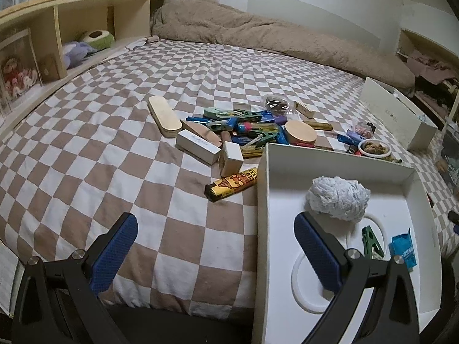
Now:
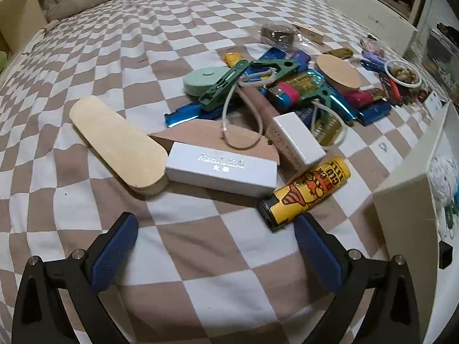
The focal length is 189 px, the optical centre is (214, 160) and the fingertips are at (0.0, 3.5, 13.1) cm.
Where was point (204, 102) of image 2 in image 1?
[206, 118]
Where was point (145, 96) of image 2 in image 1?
[185, 109]
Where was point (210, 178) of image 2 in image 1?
[190, 141]
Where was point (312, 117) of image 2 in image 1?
[251, 141]
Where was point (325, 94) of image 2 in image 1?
[269, 134]
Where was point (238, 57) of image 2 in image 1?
[241, 108]
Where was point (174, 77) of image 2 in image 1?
[203, 107]
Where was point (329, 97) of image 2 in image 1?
[271, 136]
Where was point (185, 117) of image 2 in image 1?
[196, 120]
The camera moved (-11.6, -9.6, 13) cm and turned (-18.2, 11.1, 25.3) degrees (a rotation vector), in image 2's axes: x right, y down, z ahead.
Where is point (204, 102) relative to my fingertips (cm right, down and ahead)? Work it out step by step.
Same point in image 1: (206, 118)
Lens distortion: small
With the camera's turn undone = (206, 118) rotated by (18.2, -11.1, -25.3) degrees = (131, 65)
Parallax in x = 131 - 204 = -73 px
Pixels from centre = 131 - 214 = -83 px
Depth = (focal length · move right - pixels from centre · move ahead) / parallax = (189 · (-11.6) - (-83) · 13) / (-73) = (-2192.4 - (-1079)) / (-73) = -1113.4 / (-73) = 15.3 cm
Right of the camera = (x - centre x) · depth / focal length = (204 - 214) · 15.3 / 189 = -0.8 cm
Down from the camera = (y - centre y) · depth / focal length = (102 - 160) · 15.3 / 189 = -4.7 cm
Offset = (right, down, depth) - fingertips = (-0.8, -4.7, 15.3) - (0.0, 3.5, 13.1) = (-0.8, -8.2, 2.2) cm
Between the fingers? no
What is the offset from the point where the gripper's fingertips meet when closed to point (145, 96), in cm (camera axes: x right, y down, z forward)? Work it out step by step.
Same point in image 1: (185, 109)
Lens distortion: small
With the camera's turn undone = (185, 109) rotated by (18.2, -11.1, -25.3) degrees = (101, 63)
Parallax in x = 101 - 145 = -44 px
Pixels from centre = 101 - 214 = -113 px
Depth = (focal length · move right - pixels from centre · move ahead) / parallax = (189 · (-11.6) - (-113) · 13) / (-44) = (-2192.4 - (-1469)) / (-44) = -723.4 / (-44) = 16.4 cm
Right of the camera ≈ -6.6 cm
Down from the camera ≈ -6.1 cm
Offset = (right, down, depth) - fingertips = (-6.6, -6.1, 16.4) - (0.0, 3.5, 13.1) = (-6.6, -9.6, 3.3) cm
Between the fingers? no
